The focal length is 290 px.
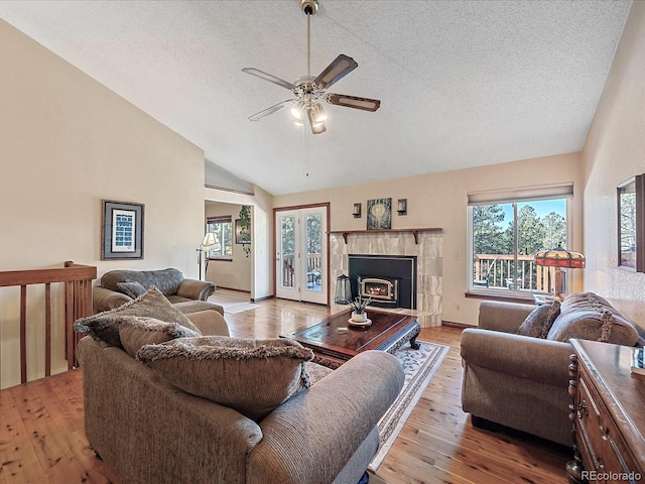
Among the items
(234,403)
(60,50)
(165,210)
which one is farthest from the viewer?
(165,210)

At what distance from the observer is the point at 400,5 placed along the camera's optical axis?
212 centimetres

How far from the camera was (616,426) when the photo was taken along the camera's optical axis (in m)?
0.77

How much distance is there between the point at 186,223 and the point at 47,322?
7.12ft

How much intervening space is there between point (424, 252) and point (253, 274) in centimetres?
349

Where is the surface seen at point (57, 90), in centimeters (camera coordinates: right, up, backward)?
(-298, 171, -326)

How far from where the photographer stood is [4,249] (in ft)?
9.57

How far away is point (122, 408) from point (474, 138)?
409 cm

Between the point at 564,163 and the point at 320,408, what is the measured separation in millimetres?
4262

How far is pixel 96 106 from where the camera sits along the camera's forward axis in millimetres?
3582

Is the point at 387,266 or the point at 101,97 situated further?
the point at 387,266

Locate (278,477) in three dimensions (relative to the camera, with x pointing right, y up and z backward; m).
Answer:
(-0.11, -0.58, -0.71)

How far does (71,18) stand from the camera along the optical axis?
285 centimetres

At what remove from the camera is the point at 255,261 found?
241 inches

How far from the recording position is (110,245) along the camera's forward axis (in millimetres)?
3729

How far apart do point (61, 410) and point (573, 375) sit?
3277 millimetres

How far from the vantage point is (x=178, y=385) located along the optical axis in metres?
0.98

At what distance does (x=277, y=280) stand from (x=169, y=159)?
3263 millimetres

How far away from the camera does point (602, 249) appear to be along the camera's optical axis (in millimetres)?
2496

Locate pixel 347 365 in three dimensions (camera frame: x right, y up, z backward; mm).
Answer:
(108, -538, -1261)

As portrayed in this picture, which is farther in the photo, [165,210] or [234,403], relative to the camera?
[165,210]

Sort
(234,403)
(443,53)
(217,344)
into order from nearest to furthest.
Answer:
(234,403) < (217,344) < (443,53)

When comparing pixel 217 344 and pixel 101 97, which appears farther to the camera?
pixel 101 97
